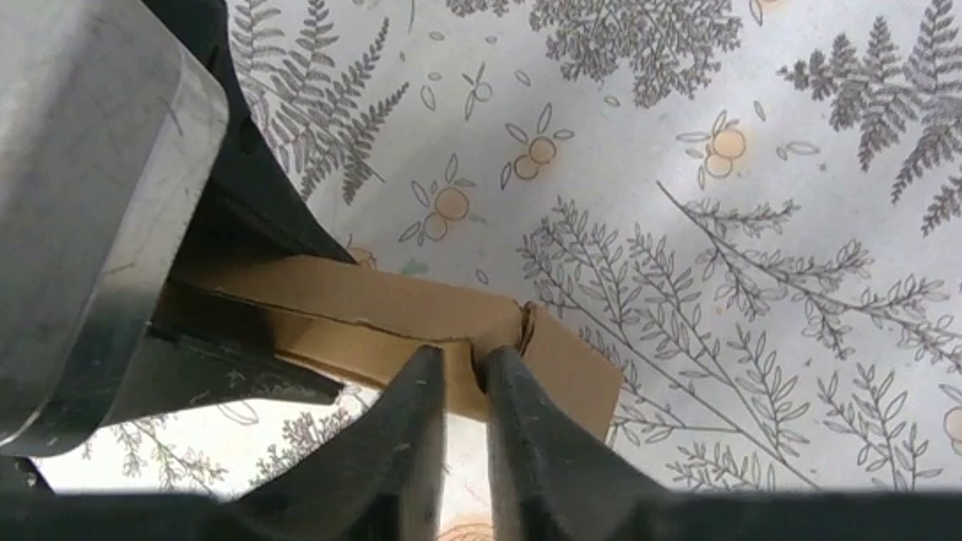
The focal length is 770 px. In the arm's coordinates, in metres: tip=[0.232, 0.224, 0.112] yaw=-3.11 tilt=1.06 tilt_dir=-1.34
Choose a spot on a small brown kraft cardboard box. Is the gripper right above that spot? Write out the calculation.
Small brown kraft cardboard box: at (343, 319)
Spot straight below the gripper: (464, 360)
Offset right in the picture ~ -0.030 m
Offset up in the picture ~ 0.010 m
Picture right, in the arm's axes = (cos(yaw), sin(yaw)) = (cos(-3.11), sin(-3.11)) = (-1.000, -0.032)
Picture up, in the arm's axes = (-sin(yaw), cos(yaw)) = (0.032, -1.000)
Move = offset right * picture right + offset up * picture up = -0.030 * (-1.000, -0.032) + 0.010 * (0.032, -1.000) = (0.030, -0.009) m
Target = tip + move = (0.232, 0.224) + (0.030, -0.009) = (0.262, 0.215) m
Length of the move = sqrt(0.030**2 + (-0.009)**2) = 0.031 m
Lined up (within 0.02 m)? 0.031 >= 0.02, so no
